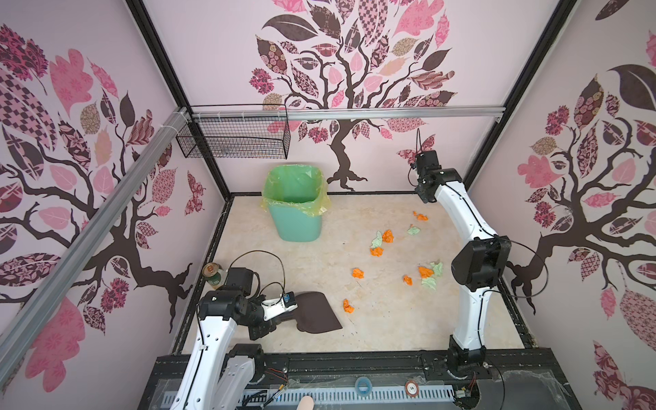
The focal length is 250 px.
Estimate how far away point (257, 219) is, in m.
1.121
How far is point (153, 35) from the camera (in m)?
0.725
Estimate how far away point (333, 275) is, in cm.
95.7
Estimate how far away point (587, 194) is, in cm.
66.3
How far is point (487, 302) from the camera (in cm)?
60.4
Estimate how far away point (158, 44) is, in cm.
74.4
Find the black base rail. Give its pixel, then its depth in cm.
(539, 379), 73.8 cm
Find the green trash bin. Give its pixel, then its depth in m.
(295, 195), 1.029 m
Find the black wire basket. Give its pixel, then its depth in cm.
(268, 137), 81.9 cm
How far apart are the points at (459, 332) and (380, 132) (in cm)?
77.6
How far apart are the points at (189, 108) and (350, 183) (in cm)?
73.0
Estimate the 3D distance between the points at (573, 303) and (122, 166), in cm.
123.2
